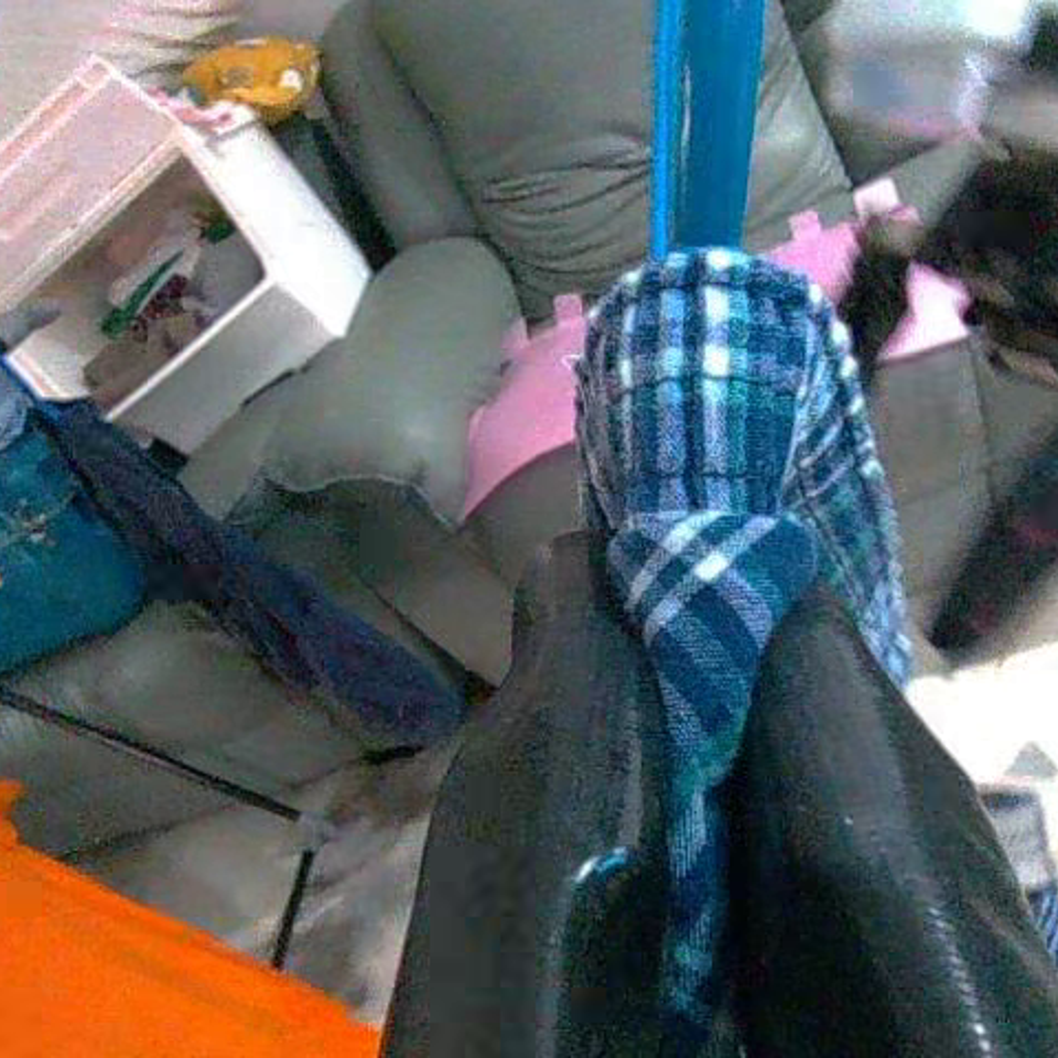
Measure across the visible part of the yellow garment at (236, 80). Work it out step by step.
Physical span ≈ 18.1 cm
Opposite edges: (184, 80), (316, 80)
Apparent span = 316 - 184 = 132 px
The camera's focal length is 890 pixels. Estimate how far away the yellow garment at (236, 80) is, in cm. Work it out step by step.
Distance = focal length × physical span / apparent span = 890 × 18.1 / 132 = 122.0 cm
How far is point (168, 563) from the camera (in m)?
0.84
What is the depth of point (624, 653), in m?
0.07
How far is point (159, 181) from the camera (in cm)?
112.0
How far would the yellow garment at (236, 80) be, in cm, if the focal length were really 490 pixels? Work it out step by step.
Distance = focal length × physical span / apparent span = 490 × 18.1 / 132 = 67.2 cm
